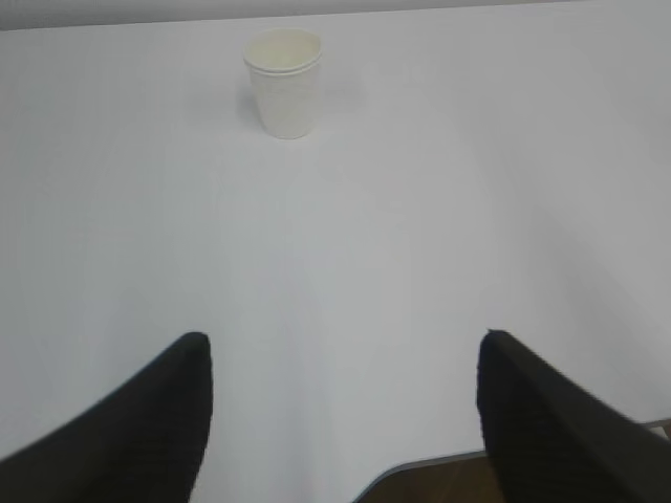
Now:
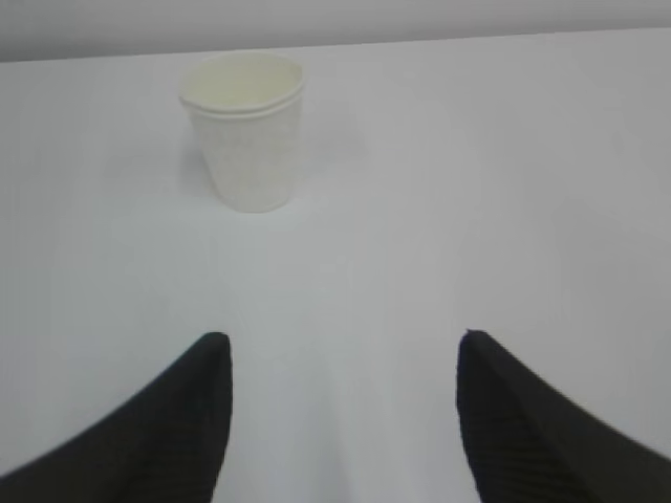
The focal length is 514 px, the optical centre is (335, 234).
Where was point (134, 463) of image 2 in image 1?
on the gripper
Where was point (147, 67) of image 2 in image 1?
[204, 29]
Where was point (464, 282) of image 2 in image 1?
[419, 184]
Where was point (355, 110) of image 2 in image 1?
[357, 67]
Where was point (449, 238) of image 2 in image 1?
[413, 157]
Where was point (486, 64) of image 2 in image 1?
[459, 32]
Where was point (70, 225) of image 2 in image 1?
[169, 142]
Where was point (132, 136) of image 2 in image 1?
[200, 83]
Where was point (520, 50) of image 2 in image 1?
[487, 21]
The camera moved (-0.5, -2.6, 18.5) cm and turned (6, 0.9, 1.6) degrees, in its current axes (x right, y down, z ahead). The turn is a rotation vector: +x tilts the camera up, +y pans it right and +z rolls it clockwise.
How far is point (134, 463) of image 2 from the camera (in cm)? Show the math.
Same point in image 1: it moves with the camera, so can't triangulate
Estimated depth ~ 7.0 cm
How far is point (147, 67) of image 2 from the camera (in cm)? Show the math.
Same point in image 1: (204, 29)
Lens distortion: small
With the camera's turn undone = (204, 29) rotated by (-6, -0.9, -1.6) degrees = (195, 92)
Parallax in x = 195 - 147 = 48 px
Pixels from centre = 195 - 335 = -140 px
Depth = (focal length * move right - pixels from centre * move ahead) / parallax = (514 * (-0.5) - (-140) * 18.5) / 48 = (-257 - (-2590)) / 48 = 2333 / 48 = 48.6 cm
